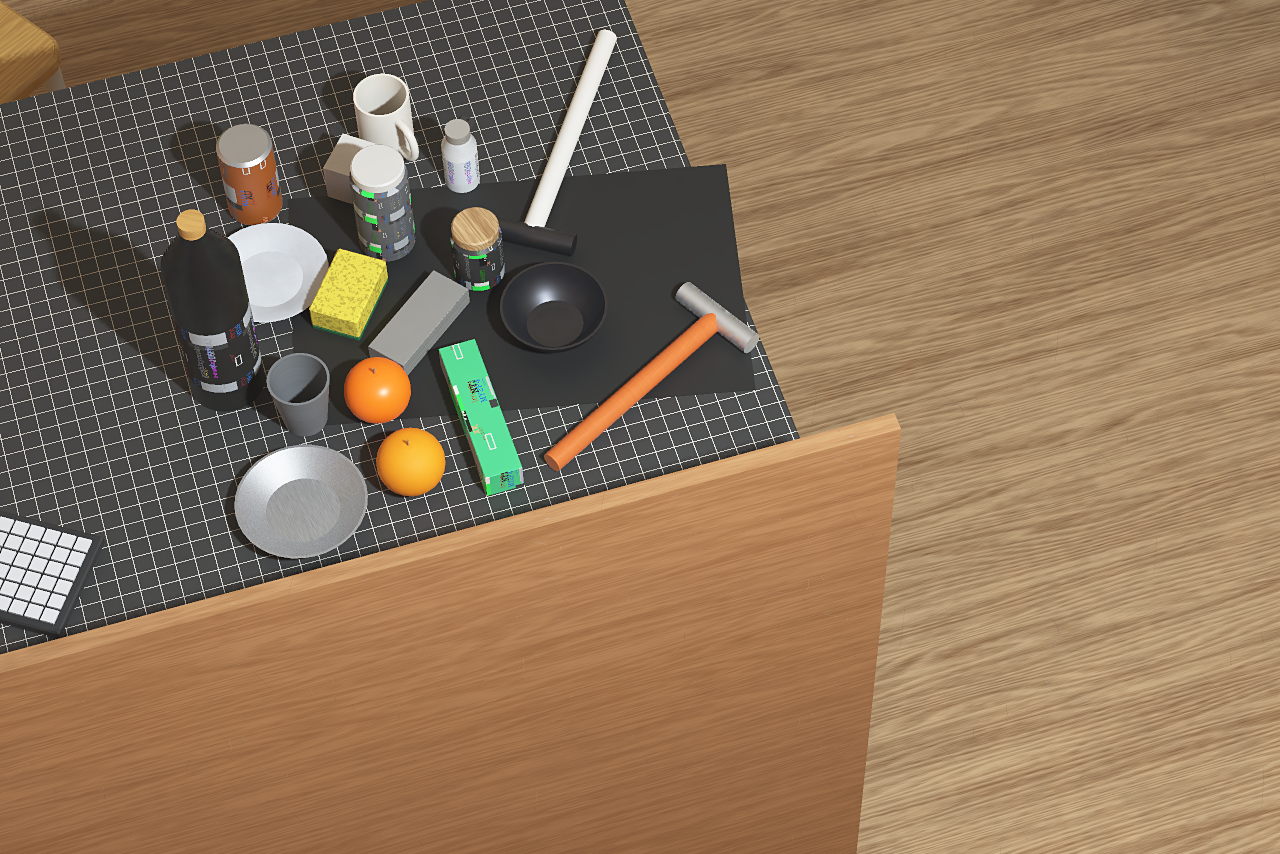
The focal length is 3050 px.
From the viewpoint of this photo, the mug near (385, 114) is 3.75 m away.
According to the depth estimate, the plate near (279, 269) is 3.64 m from the camera.
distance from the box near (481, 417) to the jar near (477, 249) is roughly 0.21 m
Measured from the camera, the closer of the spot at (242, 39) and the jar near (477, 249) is the jar near (477, 249).
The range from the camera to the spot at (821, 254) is 4.71 m.
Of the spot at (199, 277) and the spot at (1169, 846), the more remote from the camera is the spot at (1169, 846).
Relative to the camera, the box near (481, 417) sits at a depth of 3.48 m.
